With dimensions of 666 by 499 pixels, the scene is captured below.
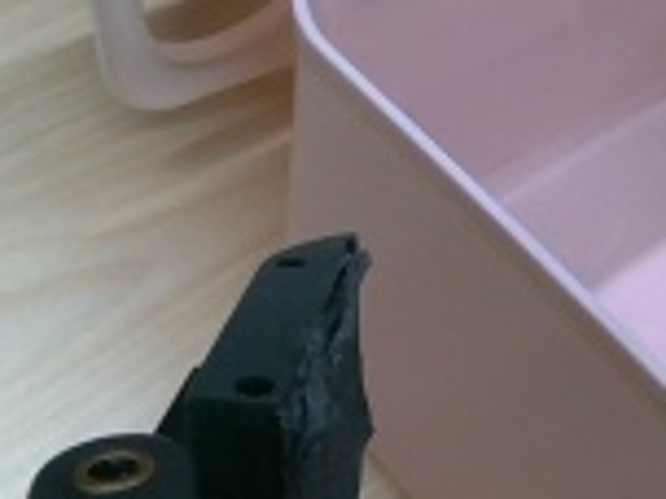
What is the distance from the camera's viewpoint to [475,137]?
303 millimetres

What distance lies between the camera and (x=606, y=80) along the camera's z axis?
0.33m

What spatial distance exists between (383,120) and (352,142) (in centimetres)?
1.6

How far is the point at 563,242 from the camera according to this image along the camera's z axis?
0.32 meters

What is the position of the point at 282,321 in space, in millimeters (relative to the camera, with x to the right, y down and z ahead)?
(-4, 7, 89)

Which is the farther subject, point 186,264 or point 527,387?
point 186,264

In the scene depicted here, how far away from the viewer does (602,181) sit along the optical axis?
33.9cm

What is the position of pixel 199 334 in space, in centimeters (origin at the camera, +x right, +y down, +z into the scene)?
(-3.8, 2.5, 28.9)

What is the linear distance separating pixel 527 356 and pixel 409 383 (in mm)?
51

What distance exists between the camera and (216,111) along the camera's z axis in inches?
13.49

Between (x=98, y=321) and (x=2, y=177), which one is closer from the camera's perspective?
(x=98, y=321)

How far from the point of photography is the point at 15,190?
31.4 centimetres

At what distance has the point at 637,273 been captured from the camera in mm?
317

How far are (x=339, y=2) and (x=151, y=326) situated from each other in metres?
0.12

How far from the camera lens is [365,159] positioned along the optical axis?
19.0 cm

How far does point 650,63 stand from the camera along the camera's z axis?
34.2 centimetres

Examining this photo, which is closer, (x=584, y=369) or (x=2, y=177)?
(x=584, y=369)

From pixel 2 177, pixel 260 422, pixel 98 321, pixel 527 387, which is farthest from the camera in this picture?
pixel 2 177

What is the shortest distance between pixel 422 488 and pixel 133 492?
18.5cm

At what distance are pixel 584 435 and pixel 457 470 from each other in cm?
5.7

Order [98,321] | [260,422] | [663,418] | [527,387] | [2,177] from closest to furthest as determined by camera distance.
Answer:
[260,422], [663,418], [527,387], [98,321], [2,177]

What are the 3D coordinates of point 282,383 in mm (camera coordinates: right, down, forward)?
(-4, 11, 79)

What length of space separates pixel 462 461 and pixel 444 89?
106 millimetres
